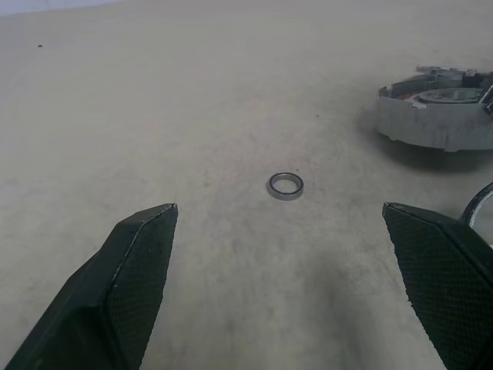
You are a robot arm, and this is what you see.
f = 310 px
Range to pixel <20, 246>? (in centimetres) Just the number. 12.2
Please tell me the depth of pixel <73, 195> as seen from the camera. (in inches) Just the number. 5.7
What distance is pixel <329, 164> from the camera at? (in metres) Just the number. 0.157
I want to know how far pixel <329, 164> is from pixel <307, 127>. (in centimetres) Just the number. 3.4
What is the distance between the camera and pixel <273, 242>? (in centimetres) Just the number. 12.3
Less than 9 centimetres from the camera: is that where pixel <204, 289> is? no
